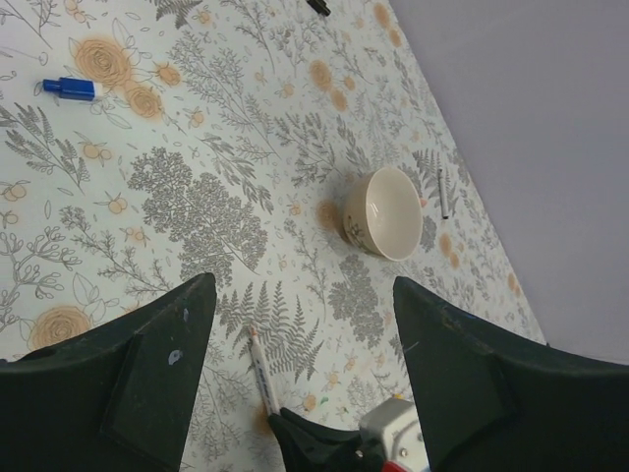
proximity winner the point at (613,83) vs the point at (474,188):
The point at (613,83)
dist the point at (93,398) to the point at (127,203):
29 centimetres
the point at (405,385) vs the point at (93,398) nearer camera:
The point at (93,398)
closest to lens, the point at (437,80) or the point at (344,233):
The point at (344,233)
depth to the point at (127,203):
32 centimetres
